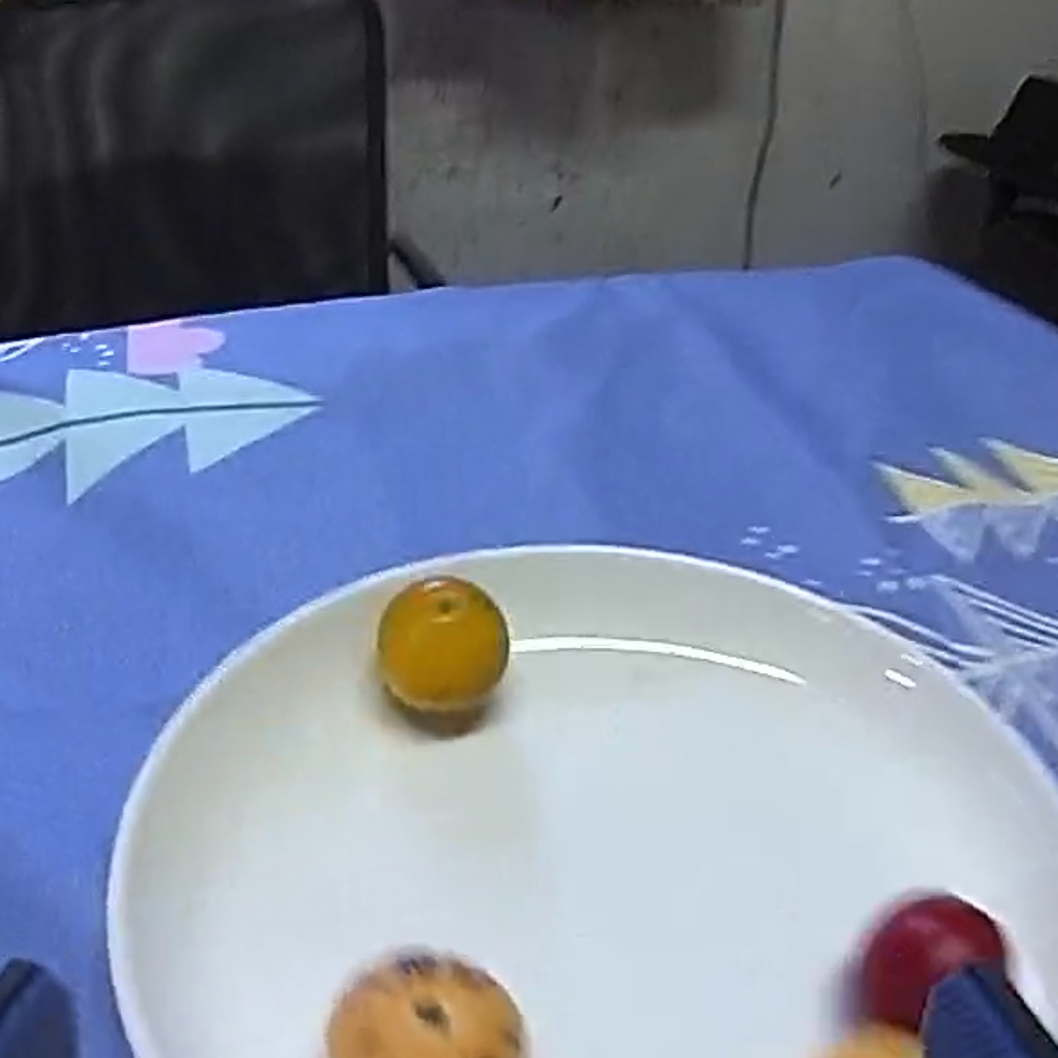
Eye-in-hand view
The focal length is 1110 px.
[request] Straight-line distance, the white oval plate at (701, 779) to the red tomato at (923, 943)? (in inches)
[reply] In the real scene, the white oval plate at (701, 779) and the red tomato at (923, 943) are separated by 3.9 inches, point to point.
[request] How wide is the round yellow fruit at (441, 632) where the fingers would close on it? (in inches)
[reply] Measured across, the round yellow fruit at (441, 632) comes to 1.5 inches.
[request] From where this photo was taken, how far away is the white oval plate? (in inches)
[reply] Relative to the camera, the white oval plate sits at a depth of 12.9 inches.
